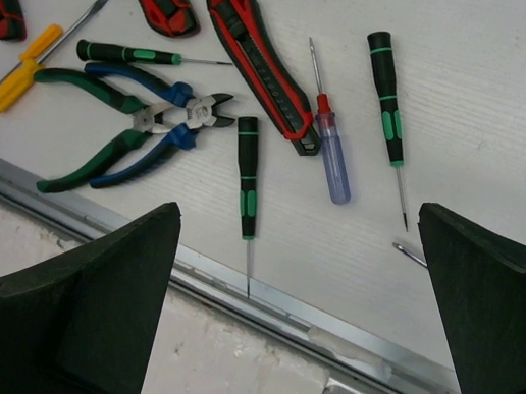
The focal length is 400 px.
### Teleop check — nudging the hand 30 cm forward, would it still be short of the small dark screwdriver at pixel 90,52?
No.

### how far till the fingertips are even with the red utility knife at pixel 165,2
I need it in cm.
23.0 cm.

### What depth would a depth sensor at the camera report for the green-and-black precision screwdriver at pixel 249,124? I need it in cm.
31.1 cm.

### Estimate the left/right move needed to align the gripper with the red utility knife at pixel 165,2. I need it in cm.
10.9 cm to the left.

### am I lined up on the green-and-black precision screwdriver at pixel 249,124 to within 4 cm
No.

